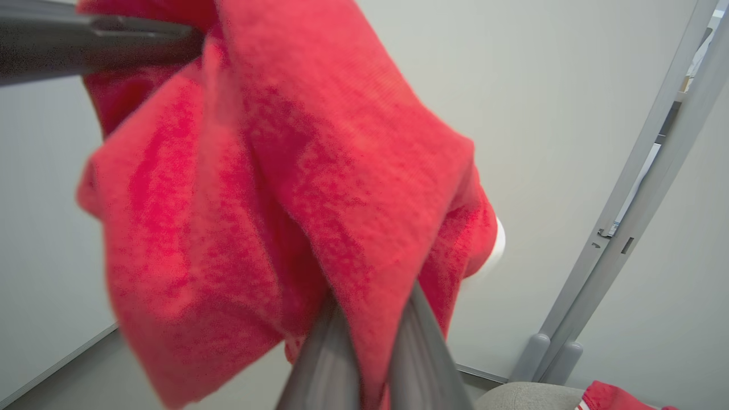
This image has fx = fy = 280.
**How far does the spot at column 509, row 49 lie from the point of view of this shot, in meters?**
0.443 m

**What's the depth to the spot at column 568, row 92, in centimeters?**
44.8 cm

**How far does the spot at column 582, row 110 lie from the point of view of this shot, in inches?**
17.9 in

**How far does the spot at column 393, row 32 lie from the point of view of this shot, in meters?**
0.473 m

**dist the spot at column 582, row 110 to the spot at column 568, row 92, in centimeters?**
4.0 cm

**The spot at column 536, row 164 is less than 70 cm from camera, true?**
Yes

